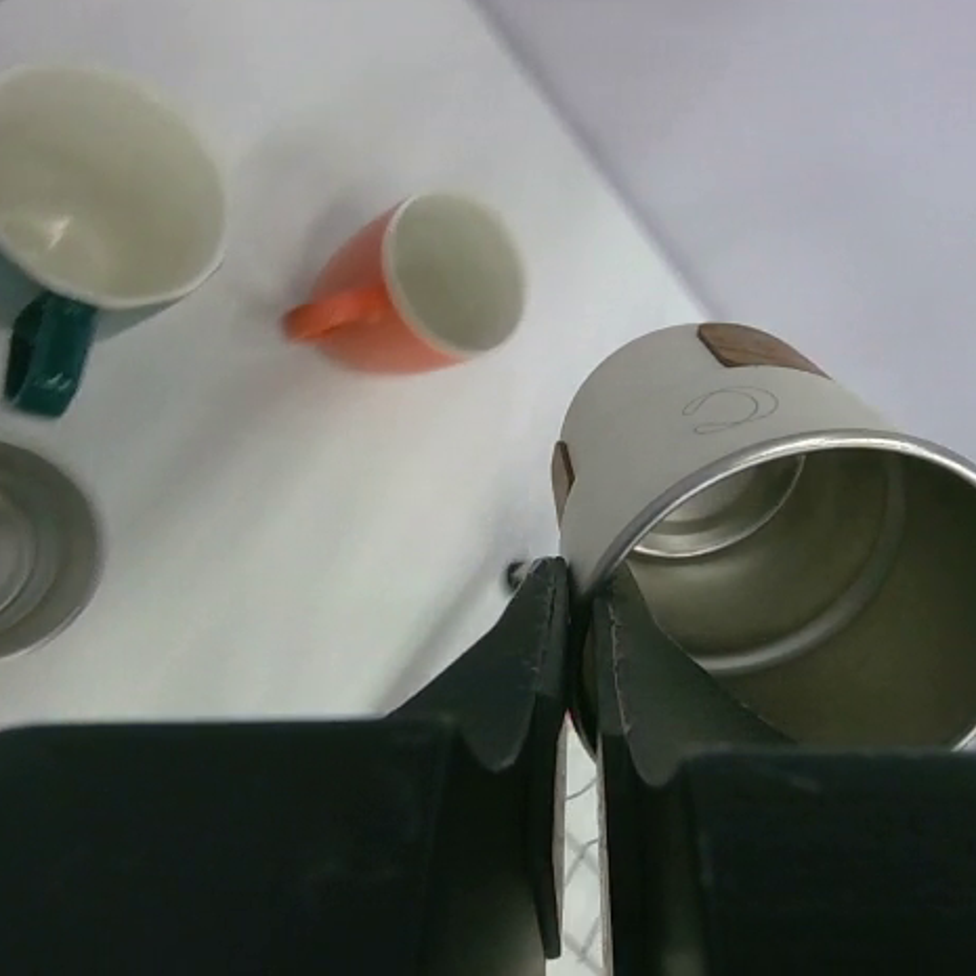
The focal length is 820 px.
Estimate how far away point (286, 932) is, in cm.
2.9
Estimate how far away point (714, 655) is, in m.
0.17
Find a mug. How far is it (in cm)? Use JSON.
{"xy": [823, 555], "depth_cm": 17.6}
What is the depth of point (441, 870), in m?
0.04
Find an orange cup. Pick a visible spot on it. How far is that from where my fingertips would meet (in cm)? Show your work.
Where the fingertips would meet: pixel (580, 579), depth ≈ 14.9 cm
Orange cup: pixel (431, 246), depth ≈ 42.7 cm
Ahead = object depth − fingertip depth = 42.7 − 14.9 = 27.8 cm
Right of the fingertips ≈ -7.6 cm
Down from the fingertips ≈ -13.7 cm
Distance = √(ahead² + right² + down²) = √(27.8² + (-7.6)² + (-13.7)²) = 31.9 cm
